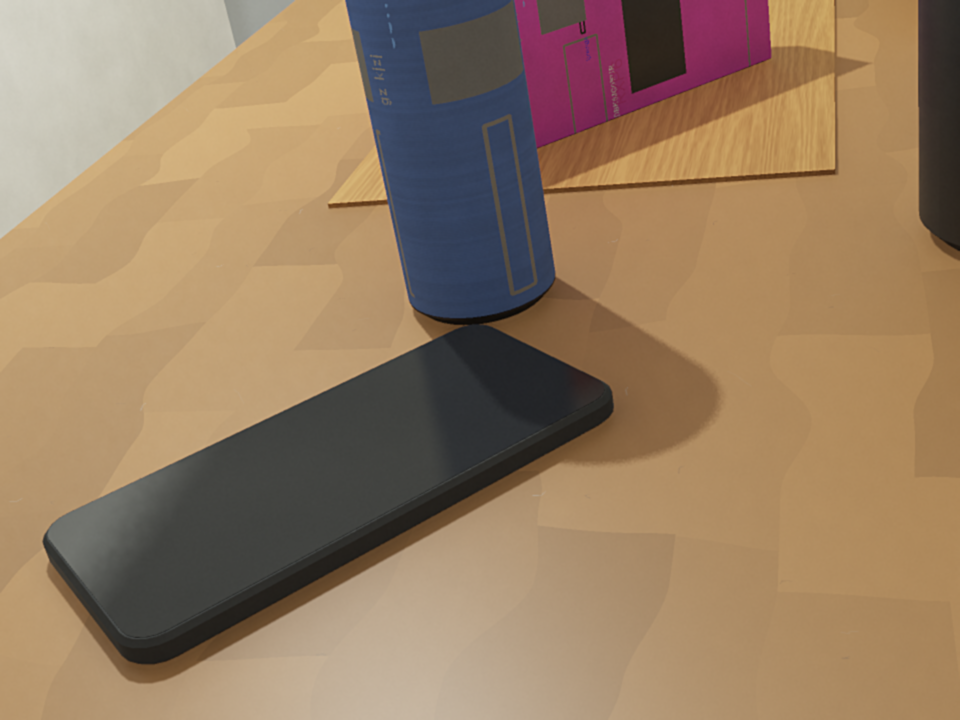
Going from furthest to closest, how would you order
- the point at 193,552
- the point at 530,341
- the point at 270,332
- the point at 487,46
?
the point at 270,332, the point at 530,341, the point at 487,46, the point at 193,552

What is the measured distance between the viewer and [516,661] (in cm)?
29.4

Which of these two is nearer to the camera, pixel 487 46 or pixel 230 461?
pixel 230 461

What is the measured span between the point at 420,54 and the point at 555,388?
110 millimetres

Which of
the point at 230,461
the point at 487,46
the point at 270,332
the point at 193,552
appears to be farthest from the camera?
the point at 270,332

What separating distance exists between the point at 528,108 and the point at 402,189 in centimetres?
4.9

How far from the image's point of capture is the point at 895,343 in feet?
1.276

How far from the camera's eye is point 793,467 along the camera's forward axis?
0.342m

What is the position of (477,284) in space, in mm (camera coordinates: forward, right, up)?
(433, -1, 25)

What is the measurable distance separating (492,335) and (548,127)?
0.191 metres

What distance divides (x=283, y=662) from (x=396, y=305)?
0.187m

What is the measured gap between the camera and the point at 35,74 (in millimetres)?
1108

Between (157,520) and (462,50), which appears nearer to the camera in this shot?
(157,520)

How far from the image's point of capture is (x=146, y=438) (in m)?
0.414

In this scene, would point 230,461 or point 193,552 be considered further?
point 230,461

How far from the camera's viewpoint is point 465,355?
1.343ft

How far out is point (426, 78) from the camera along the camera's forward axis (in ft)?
1.313

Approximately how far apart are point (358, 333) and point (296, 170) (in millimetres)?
188

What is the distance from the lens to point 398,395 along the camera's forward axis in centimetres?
39.4

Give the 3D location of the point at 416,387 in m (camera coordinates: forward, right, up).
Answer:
(0.397, -0.019, -0.008)

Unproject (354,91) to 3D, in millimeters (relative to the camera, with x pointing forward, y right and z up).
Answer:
(720, -69, 149)

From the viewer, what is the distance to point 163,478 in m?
0.374

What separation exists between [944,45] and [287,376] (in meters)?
0.234
